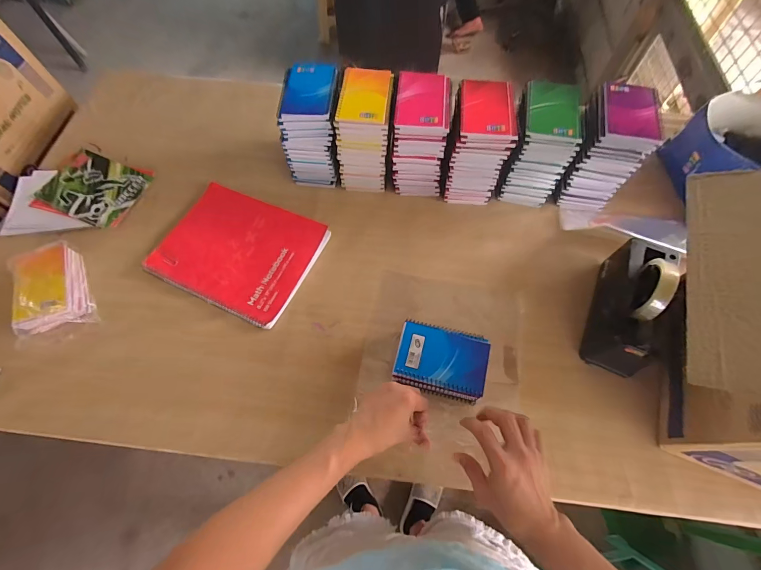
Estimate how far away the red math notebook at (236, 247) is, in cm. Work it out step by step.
Edges: (178, 221), (302, 283)
Actual span ≈ 25.2 cm
Apparent span = √((302 - 178)² + (283 - 221)²) = 139 px
Focal length ≈ 340 px
Depth = focal length · actual span / apparent span = 340 · 25.2 / 139 = 61.6 cm
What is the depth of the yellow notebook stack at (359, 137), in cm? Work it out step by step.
Edges: (365, 68), (356, 191)
Actual span ≈ 23.5 cm
Apparent span = √((365 - 356)² + (191 - 68)²) = 123 px
Depth = focal length · actual span / apparent span = 340 · 23.5 / 123 = 65.0 cm
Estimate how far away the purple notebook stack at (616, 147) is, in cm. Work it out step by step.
Edges: (637, 85), (597, 212)
Actual span ≈ 25.0 cm
Apparent span = √((637 - 597)² + (212 - 85)²) = 133 px
Depth = focal length · actual span / apparent span = 340 · 25.0 / 133 = 63.9 cm
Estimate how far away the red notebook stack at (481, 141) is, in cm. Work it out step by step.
Edges: (490, 80), (474, 205)
Actual span ≈ 23.4 cm
Apparent span = √((490 - 474)² + (205 - 80)²) = 126 px
Depth = focal length · actual span / apparent span = 340 · 23.4 / 126 = 63.1 cm
